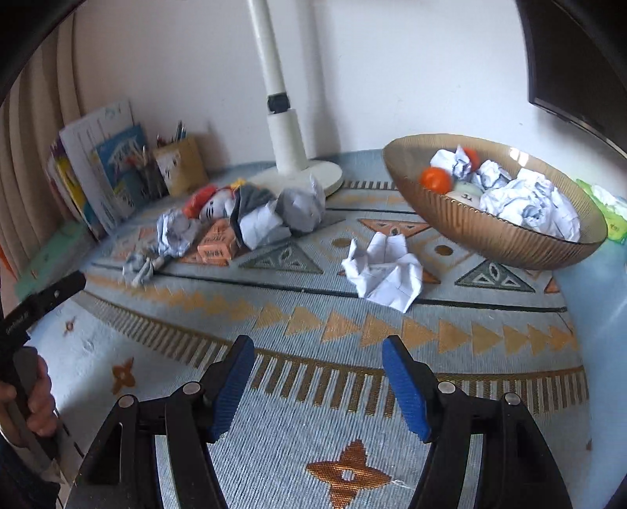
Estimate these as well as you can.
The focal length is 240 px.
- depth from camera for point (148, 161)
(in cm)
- 40 centimeters
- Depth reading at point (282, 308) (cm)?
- 19 centimeters
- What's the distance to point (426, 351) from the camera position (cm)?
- 14 centimeters
